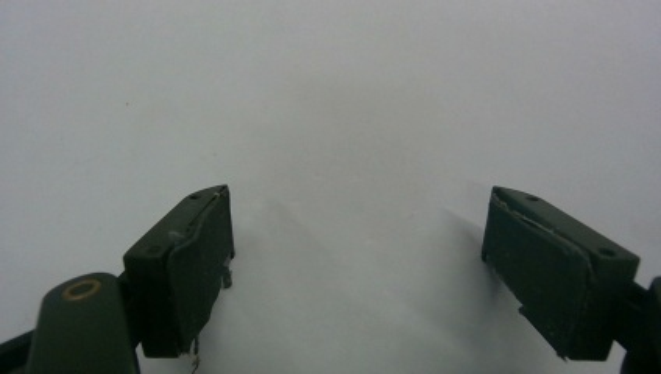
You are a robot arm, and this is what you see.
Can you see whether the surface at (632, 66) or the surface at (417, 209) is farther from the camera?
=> the surface at (632, 66)
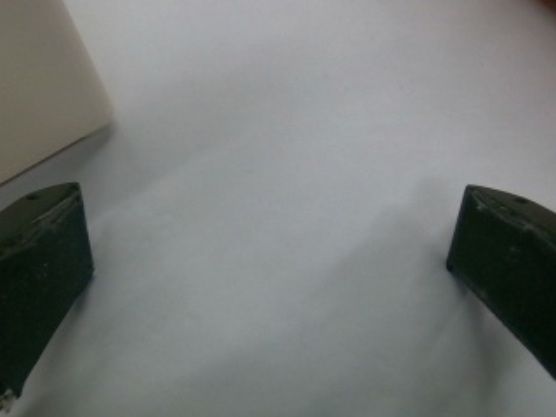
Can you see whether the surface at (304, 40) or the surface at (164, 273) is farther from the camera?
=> the surface at (304, 40)
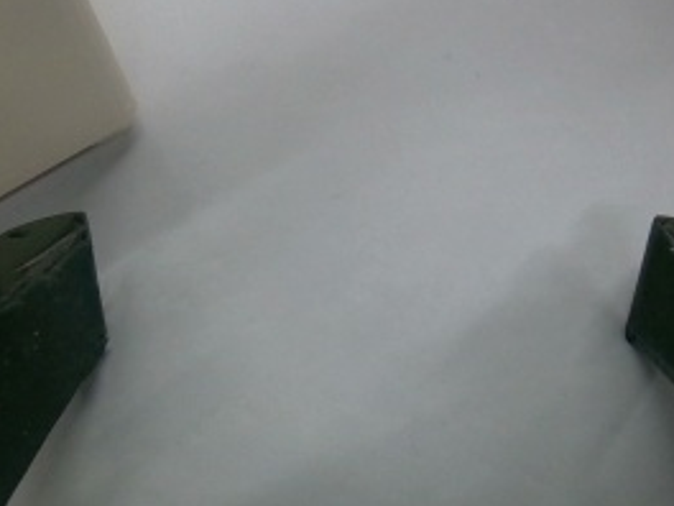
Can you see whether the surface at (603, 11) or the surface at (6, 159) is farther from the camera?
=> the surface at (603, 11)
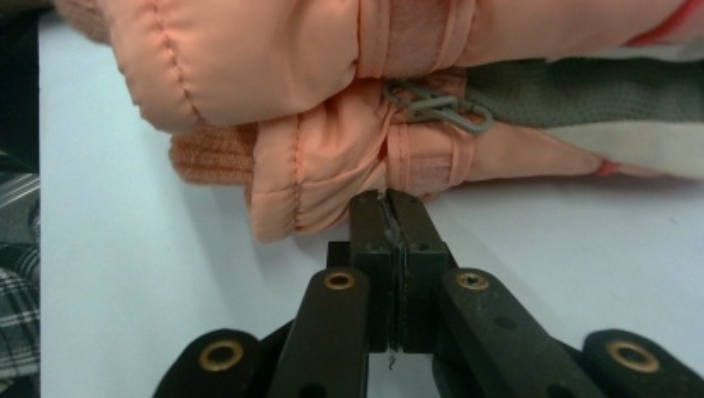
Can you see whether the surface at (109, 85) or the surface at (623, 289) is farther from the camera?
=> the surface at (109, 85)
